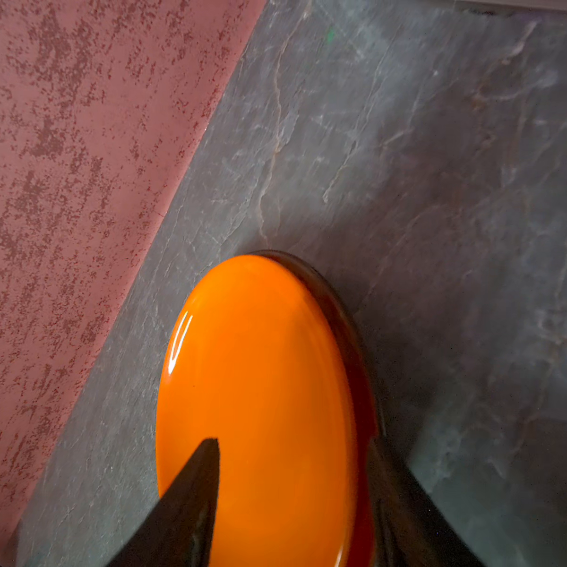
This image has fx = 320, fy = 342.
* **the orange plate located at column 258, row 383 left or right of hand:** Left
* **the orange plate located at column 258, row 383 distance along gripper axis:** 2.3 inches
